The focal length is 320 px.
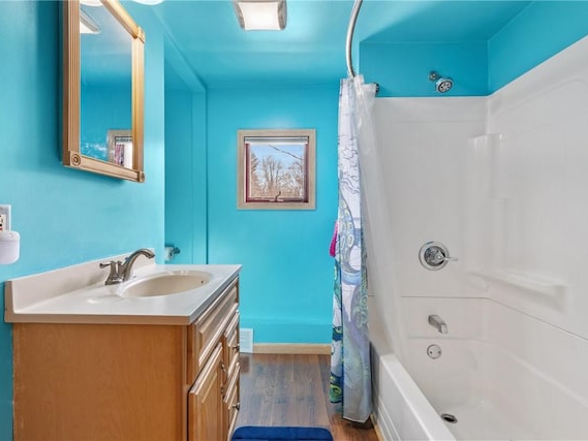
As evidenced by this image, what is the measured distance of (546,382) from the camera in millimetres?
1500

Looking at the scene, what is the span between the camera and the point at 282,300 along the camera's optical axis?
2793 mm

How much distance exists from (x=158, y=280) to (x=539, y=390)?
6.09 ft

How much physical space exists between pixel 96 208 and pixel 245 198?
61.6 inches

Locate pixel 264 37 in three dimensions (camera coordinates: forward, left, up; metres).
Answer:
(2.01, 0.19, 1.15)

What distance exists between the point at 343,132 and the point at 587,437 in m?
1.70

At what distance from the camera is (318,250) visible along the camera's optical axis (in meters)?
2.79

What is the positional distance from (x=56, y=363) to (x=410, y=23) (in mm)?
2191

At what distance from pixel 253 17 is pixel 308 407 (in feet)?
7.36

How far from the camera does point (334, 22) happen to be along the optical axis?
1.89 meters

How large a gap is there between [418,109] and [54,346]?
6.70ft

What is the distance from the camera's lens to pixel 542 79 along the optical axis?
1.54 m

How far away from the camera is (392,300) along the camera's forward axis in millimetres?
1820

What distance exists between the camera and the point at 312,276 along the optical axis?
2789 mm

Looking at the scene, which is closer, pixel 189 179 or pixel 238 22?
pixel 238 22

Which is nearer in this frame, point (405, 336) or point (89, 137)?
point (89, 137)

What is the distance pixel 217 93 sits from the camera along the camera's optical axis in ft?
9.05

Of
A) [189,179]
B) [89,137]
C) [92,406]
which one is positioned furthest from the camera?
[189,179]

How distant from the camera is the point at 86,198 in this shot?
1.20m

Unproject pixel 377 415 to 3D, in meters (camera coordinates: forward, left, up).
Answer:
(1.77, -0.46, -1.07)

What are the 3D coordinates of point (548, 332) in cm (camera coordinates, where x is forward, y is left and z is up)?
(151, -117, -51)

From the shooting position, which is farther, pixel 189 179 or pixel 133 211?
pixel 189 179

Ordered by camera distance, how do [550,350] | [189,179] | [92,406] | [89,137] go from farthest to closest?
[189,179] > [550,350] > [89,137] > [92,406]
